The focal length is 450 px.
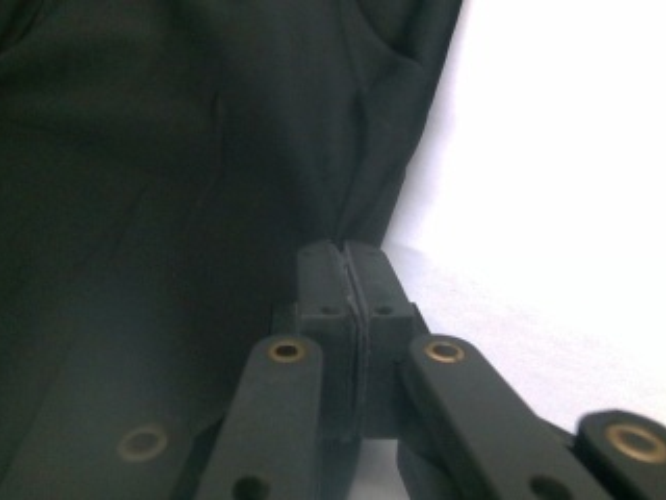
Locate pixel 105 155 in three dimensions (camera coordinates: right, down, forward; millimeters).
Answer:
(-86, -36, 164)

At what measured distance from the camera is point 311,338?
72 mm

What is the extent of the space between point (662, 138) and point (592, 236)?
0.043 meters

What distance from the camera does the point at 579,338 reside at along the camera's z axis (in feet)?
0.419

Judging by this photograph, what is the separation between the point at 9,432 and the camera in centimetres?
12.7

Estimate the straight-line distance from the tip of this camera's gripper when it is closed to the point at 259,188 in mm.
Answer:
50

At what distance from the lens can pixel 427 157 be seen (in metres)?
0.151

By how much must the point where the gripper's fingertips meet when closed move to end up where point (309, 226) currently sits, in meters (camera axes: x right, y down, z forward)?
(-0.007, -0.013, 0.021)

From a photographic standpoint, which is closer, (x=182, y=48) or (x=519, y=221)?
(x=519, y=221)

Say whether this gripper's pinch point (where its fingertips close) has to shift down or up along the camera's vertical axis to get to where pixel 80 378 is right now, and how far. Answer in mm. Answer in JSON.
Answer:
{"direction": "down", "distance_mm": 32}

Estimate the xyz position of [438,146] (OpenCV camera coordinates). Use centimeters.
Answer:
(3.5, -3.4, 15.4)

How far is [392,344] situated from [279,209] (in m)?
0.074

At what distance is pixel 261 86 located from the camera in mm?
161

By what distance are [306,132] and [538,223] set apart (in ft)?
0.255

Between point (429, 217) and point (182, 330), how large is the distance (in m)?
0.082

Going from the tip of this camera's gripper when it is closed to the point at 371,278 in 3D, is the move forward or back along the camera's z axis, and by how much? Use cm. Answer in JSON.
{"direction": "back", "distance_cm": 2.4}

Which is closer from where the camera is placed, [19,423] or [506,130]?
[19,423]

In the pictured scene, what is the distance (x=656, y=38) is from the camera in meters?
0.168

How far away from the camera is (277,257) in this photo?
0.443 ft

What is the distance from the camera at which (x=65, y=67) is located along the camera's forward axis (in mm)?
178

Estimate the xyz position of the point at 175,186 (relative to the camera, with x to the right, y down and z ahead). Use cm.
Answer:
(-5.6, -2.3, 15.7)

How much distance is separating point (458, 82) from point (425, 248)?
0.233 feet

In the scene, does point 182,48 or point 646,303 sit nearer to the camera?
point 646,303

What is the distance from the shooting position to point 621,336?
0.415ft

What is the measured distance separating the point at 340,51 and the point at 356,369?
12.9 centimetres
